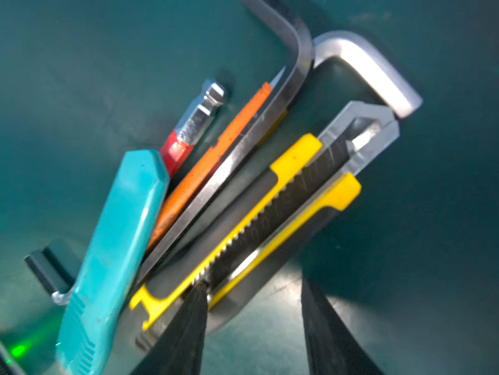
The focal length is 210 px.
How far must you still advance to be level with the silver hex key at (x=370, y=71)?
About 18 mm, forward only.
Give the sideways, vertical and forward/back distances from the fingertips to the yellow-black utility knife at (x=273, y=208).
To get to the yellow-black utility knife at (x=273, y=208): 10 mm to the right, 43 mm up and 3 mm forward.
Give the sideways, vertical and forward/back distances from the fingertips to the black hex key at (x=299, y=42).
Move the gripper 19 mm to the right, 94 mm up and 25 mm forward.
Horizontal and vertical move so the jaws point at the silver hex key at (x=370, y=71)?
Just 43 mm to the right and 86 mm up.
